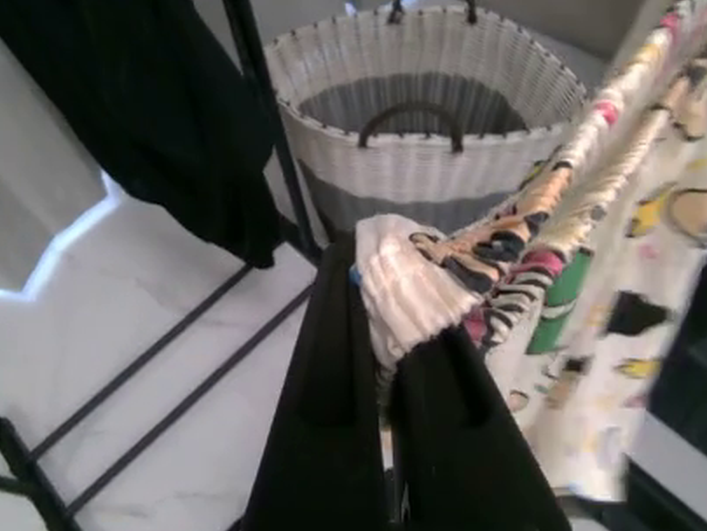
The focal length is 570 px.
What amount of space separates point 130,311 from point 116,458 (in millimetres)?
304

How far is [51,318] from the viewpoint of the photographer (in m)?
1.174

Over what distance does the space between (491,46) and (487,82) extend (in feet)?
0.240

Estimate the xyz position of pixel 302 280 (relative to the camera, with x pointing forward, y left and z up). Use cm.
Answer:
(120.0, 11.0, -3.3)

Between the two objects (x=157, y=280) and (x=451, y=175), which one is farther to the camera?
(x=157, y=280)

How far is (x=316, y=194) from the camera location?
1021 mm

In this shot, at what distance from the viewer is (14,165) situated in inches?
46.31

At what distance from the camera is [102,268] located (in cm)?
123.3

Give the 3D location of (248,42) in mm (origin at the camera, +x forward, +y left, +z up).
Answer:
(744, 140, 295)

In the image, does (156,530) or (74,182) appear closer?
(156,530)

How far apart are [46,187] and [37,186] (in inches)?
0.71

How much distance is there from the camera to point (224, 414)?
3.494ft

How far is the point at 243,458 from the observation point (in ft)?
3.361

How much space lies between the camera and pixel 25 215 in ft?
4.112

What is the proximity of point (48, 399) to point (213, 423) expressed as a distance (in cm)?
34.7

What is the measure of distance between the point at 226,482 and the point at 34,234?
72.6cm

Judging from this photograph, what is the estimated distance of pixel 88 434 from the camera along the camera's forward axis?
41.53 inches

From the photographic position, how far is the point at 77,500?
0.990m

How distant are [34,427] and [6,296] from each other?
0.316 metres

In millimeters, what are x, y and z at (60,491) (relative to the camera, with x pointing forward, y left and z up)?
(1003, 540, -417)
